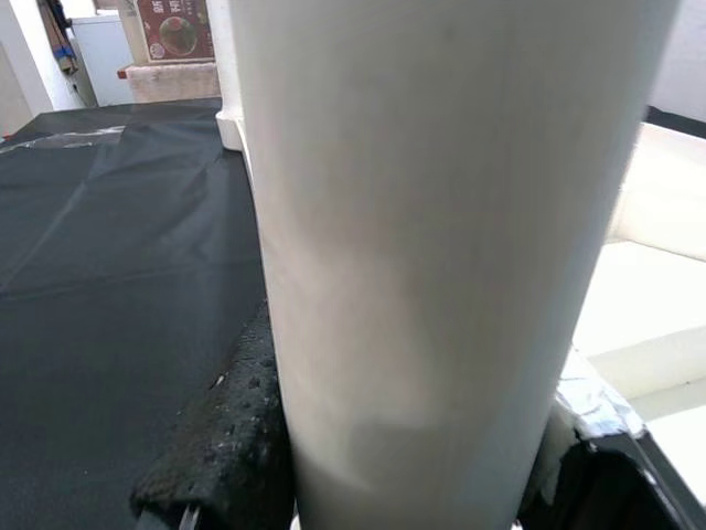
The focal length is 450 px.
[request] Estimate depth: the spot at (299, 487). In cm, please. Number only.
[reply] 6.7
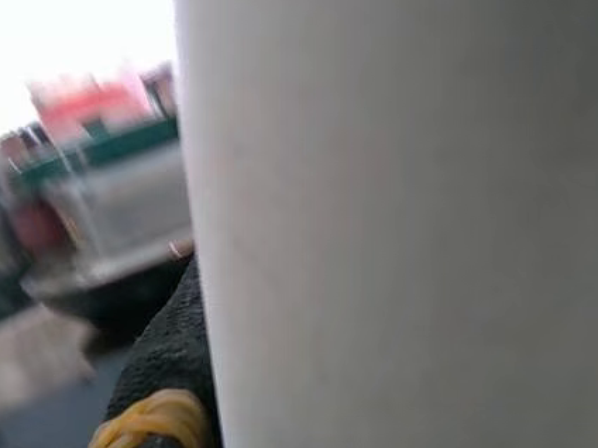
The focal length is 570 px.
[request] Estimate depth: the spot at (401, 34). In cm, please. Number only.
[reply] 4.6
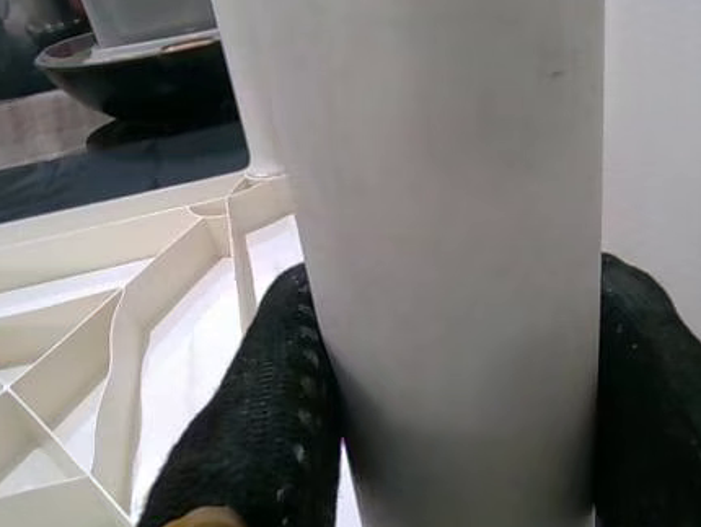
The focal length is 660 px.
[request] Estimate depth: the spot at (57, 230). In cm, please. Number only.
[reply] 52.7
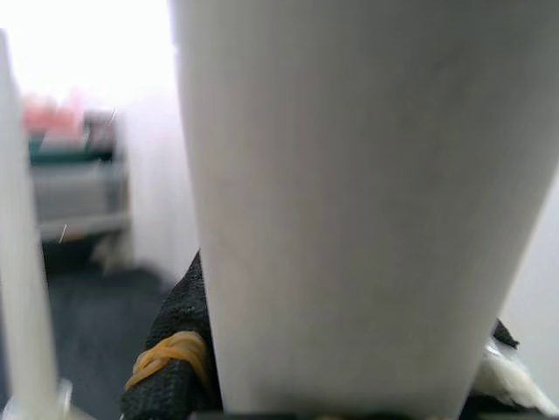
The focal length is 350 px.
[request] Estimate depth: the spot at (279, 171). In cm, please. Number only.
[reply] 5.1
